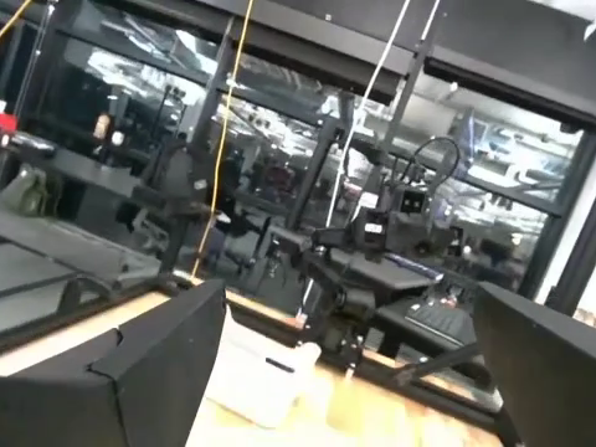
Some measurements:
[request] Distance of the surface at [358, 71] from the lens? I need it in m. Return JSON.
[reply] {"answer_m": 3.261}
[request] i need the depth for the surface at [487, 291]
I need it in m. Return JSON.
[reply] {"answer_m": 0.098}
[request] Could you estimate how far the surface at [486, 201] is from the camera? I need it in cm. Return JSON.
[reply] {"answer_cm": 341.1}
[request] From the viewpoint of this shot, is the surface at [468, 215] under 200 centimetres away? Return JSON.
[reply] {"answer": false}
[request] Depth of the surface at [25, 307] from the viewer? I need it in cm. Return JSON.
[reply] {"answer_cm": 216.5}
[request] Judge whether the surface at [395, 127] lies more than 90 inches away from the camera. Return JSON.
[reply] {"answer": true}
